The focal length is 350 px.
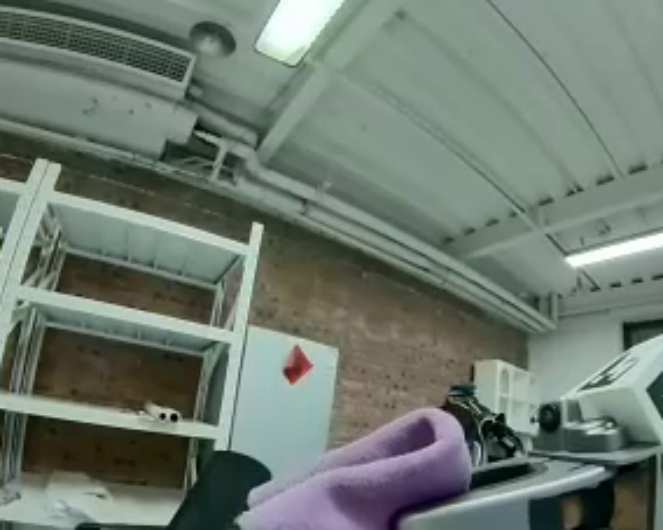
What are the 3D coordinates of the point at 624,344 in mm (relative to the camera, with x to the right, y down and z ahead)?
(3256, 662, 3302)

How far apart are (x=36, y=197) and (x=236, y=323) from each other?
101.8 centimetres

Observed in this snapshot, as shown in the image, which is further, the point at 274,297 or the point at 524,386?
the point at 524,386

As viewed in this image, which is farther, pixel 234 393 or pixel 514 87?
pixel 514 87

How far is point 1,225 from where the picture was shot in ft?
4.721

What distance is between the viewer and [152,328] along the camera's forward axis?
4.465 ft

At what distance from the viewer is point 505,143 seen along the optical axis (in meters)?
2.225

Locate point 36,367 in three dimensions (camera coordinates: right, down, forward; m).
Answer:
(-1.534, 0.442, 1.425)

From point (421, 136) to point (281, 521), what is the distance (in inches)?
96.17

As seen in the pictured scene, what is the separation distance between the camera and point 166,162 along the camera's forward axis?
7.114 ft

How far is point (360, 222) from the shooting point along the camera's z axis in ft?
8.494

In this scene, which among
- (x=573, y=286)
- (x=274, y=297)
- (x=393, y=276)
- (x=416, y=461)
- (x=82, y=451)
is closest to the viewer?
(x=416, y=461)

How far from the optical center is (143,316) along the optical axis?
1302mm

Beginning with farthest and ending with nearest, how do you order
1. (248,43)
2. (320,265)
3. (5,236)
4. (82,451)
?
(320,265) → (248,43) → (82,451) → (5,236)

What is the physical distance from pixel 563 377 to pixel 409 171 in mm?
3098

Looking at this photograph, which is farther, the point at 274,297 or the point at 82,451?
the point at 274,297

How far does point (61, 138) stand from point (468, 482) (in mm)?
2505

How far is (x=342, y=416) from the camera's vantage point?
2427mm

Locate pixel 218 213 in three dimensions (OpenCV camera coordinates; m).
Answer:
(-0.755, -0.368, 2.386)

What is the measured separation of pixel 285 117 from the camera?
6.624 ft

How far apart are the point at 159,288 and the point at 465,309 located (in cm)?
293.9

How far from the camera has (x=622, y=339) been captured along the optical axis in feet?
10.978

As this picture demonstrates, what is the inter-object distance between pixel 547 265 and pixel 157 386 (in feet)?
12.086
